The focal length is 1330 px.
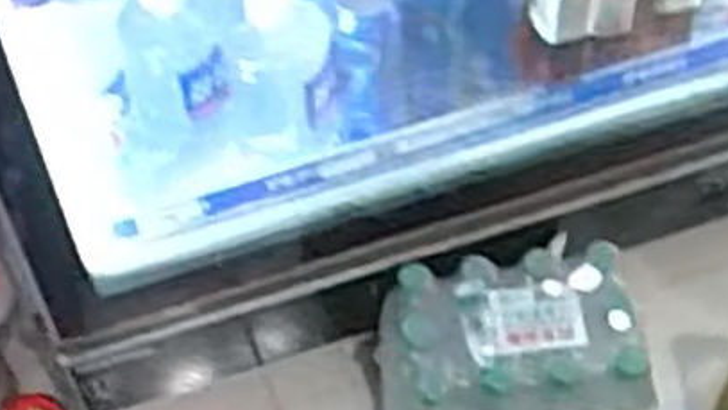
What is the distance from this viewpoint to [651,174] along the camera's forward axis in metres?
1.35

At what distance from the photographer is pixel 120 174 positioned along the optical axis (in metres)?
1.20

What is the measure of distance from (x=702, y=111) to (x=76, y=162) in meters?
0.61

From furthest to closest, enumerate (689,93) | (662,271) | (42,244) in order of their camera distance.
1. (662,271)
2. (689,93)
3. (42,244)

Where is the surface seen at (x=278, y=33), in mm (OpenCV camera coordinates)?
(-75, -150, 1163)

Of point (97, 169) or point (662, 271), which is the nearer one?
point (97, 169)

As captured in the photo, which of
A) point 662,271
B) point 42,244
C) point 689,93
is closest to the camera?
point 42,244

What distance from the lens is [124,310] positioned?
1218mm

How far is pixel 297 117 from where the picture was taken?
1.20 meters

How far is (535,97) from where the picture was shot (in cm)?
128.1

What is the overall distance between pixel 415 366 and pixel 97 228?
1.041 ft

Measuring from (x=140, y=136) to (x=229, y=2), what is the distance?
15.1 cm

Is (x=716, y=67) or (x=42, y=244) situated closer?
(x=42, y=244)

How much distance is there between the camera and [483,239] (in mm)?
1286

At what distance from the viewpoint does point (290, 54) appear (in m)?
1.16

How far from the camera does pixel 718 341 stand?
150.1 cm

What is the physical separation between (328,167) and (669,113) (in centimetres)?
34.7

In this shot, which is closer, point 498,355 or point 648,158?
point 498,355

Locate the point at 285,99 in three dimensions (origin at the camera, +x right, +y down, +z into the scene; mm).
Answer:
(-71, -95, 1191)

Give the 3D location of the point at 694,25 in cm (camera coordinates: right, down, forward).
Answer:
(32.5, -17.6, 131.6)

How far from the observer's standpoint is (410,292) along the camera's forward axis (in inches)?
48.84

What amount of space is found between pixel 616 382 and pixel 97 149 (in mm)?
519

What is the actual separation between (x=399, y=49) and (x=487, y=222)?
19.6 cm
